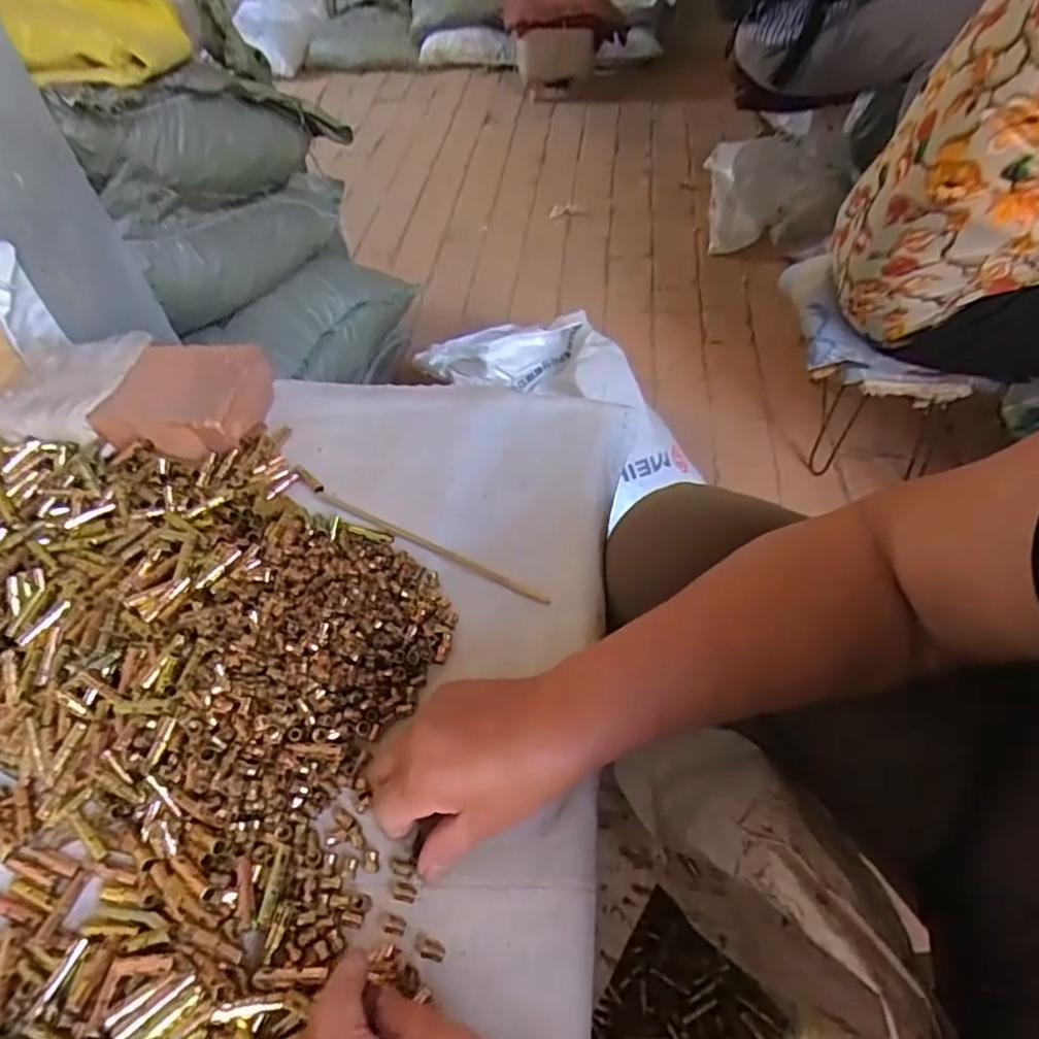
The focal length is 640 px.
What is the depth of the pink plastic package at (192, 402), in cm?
60.4
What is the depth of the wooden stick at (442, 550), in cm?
51.6
